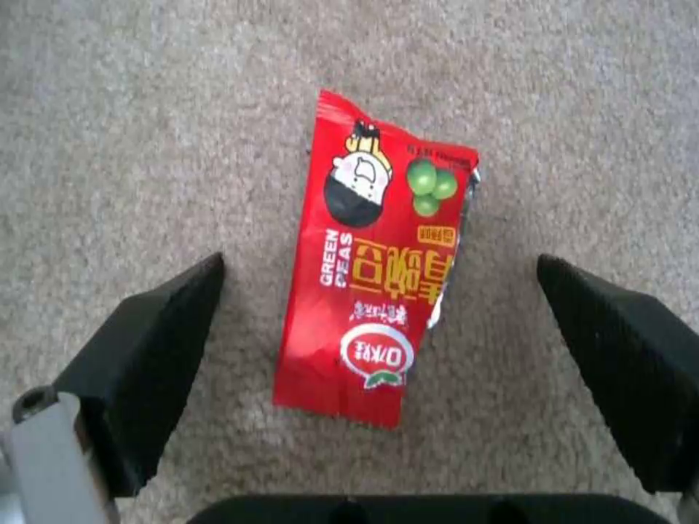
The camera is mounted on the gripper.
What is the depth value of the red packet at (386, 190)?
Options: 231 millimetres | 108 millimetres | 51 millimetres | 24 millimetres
108 millimetres
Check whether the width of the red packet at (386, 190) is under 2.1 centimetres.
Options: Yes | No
No
